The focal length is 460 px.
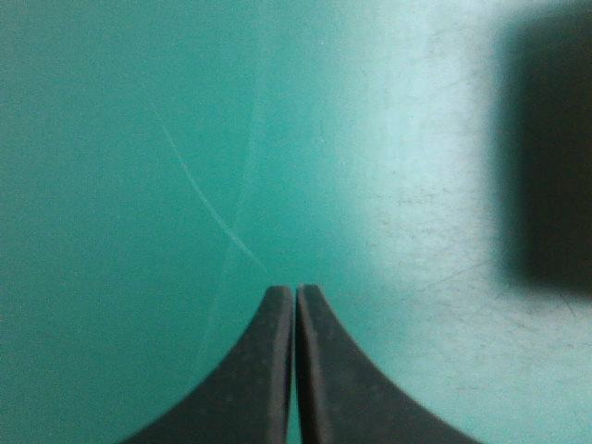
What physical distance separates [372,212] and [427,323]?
5.9 centimetres

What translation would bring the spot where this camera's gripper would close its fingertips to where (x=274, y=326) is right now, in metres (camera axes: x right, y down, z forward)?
(-0.005, -0.005, -0.027)

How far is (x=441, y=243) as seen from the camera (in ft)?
0.73

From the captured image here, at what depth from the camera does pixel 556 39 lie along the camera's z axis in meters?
0.22

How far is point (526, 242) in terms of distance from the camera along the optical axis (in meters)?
0.22

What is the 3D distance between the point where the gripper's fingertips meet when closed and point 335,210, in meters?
0.12

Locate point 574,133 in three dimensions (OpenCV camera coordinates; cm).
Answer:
(13.3, -3.1, 21.8)

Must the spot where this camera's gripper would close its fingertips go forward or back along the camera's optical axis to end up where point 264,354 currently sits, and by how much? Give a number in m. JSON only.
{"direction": "back", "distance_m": 0.037}

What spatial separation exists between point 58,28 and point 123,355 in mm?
186

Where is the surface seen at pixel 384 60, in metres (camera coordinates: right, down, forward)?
(0.047, -0.071, 0.235)

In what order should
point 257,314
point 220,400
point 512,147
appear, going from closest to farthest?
point 220,400, point 257,314, point 512,147

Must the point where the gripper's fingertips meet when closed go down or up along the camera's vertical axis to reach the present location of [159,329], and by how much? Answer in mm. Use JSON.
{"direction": "down", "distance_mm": 36}

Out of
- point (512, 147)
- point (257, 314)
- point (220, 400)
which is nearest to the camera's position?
point (220, 400)

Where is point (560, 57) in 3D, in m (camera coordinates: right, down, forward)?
(0.129, -0.068, 0.222)

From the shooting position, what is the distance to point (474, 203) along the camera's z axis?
22.2cm

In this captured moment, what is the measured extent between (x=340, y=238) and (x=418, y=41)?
0.353ft

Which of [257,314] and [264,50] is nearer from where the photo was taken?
[257,314]

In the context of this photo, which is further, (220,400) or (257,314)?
(257,314)

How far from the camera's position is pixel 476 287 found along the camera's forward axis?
0.715 ft

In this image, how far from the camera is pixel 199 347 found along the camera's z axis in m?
0.23

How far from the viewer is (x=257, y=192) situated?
238 mm

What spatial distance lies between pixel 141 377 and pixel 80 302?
52 millimetres

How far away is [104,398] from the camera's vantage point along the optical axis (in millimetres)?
239

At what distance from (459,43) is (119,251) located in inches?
8.08

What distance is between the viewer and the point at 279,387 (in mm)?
73

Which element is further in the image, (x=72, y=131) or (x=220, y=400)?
(x=72, y=131)
